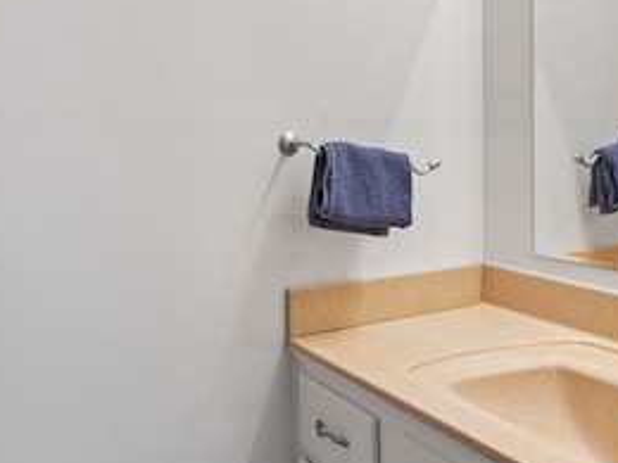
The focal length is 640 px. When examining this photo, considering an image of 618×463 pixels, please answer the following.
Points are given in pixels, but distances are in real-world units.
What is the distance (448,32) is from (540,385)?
871 mm

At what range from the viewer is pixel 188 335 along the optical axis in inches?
54.6

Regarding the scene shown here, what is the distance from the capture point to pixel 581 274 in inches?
61.7

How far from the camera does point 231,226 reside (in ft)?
4.60

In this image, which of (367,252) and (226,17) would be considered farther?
(367,252)

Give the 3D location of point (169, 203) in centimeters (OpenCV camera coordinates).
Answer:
(-29, -7, 132)

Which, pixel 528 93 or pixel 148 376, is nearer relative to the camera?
pixel 148 376

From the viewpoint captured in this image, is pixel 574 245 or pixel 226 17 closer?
pixel 226 17

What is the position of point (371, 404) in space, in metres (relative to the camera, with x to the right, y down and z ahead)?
(0.11, 0.31, 1.27)

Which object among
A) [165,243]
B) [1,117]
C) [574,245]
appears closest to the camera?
[1,117]

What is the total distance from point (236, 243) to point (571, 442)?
769 millimetres

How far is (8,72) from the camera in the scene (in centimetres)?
112

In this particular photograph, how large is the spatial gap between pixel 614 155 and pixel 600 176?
58mm

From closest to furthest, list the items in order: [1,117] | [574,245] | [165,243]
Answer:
[1,117]
[165,243]
[574,245]

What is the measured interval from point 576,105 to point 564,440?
74 centimetres

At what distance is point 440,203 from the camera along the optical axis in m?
1.69

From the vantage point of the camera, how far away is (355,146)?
1433mm

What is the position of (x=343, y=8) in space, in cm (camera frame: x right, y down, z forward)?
(8, -54, 146)

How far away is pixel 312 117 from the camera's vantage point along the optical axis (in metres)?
1.46

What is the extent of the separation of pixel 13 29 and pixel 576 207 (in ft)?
4.28

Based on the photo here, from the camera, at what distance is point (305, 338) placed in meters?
1.51

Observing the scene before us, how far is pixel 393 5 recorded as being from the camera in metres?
1.53

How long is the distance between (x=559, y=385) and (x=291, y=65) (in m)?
0.88
